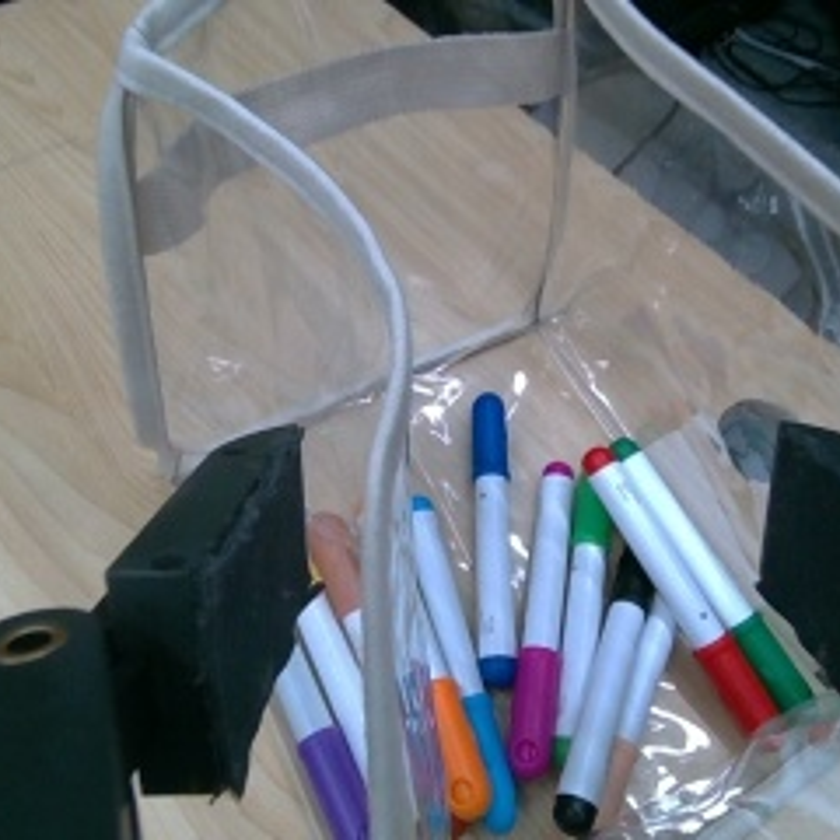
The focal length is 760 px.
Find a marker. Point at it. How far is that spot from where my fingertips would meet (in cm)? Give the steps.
Where the fingertips would meet: pixel (531, 465), depth ≈ 11.2 cm
Marker: pixel (537, 684), depth ≈ 29.0 cm
Ahead = object depth - fingertip depth = 29.0 - 11.2 = 17.8 cm
Right of the fingertips ≈ 1.6 cm
Down from the fingertips ≈ 9.4 cm
Straight-line distance = √(ahead² + right² + down²) = √(17.8² + 1.6² + 9.4²) = 20.2 cm
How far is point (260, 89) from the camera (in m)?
0.257
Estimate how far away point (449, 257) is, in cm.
42.9
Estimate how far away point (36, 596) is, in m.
0.304
